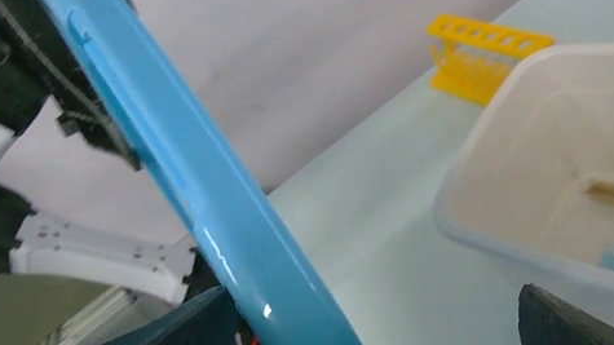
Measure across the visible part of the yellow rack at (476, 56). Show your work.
Physical size ≈ 11.6 cm
Opposite edges: (475, 101), (492, 23)
Size in pixels = √((492 - 475)² + (101 - 23)²) = 80 px
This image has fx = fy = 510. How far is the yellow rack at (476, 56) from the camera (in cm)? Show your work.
Depth = focal length × physical size / size in pixels = 510 × 11.6 / 80 = 74.0 cm
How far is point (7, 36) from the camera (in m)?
0.38
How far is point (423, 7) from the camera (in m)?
0.88
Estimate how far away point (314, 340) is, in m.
0.13
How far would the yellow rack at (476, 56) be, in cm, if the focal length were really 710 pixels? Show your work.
Depth = focal length × physical size / size in pixels = 710 × 11.6 / 80 = 103.0 cm
